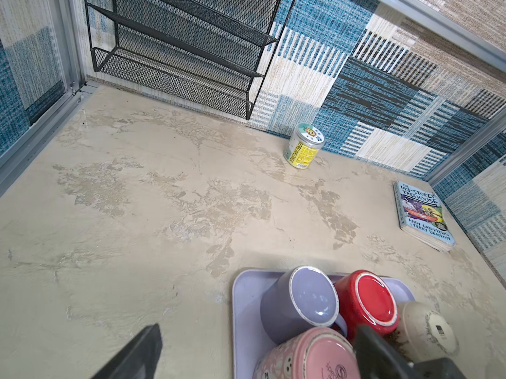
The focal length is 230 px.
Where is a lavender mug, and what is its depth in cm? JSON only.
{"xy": [299, 306], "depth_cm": 28.6}
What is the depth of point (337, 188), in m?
0.634
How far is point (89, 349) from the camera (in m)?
0.259
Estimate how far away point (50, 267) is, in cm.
29.4
